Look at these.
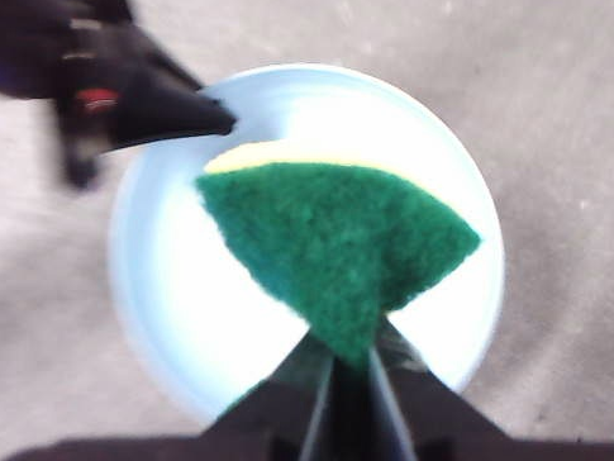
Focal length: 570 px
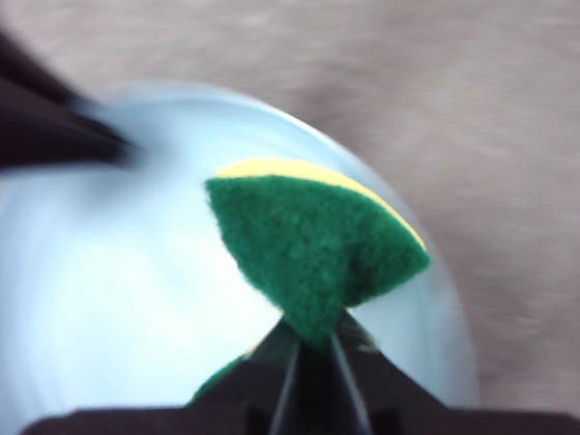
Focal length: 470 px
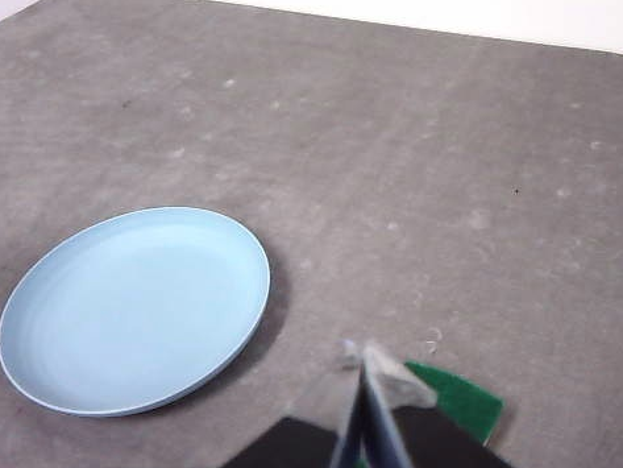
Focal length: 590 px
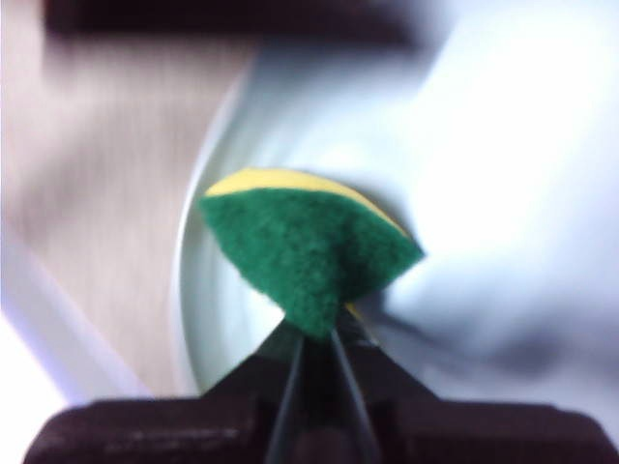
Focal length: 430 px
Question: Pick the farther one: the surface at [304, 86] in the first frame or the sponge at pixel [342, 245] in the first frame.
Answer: surface at [304, 86] in the first frame

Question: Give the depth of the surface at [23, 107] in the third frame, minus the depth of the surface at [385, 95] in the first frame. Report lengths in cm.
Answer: 40.5

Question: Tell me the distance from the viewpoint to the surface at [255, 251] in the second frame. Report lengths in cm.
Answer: 11.6

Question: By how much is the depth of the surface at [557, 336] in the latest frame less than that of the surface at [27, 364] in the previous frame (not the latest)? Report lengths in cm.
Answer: 28.8

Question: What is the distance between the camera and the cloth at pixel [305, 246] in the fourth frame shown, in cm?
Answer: 14.5

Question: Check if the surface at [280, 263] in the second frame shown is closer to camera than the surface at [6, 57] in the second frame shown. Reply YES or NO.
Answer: YES

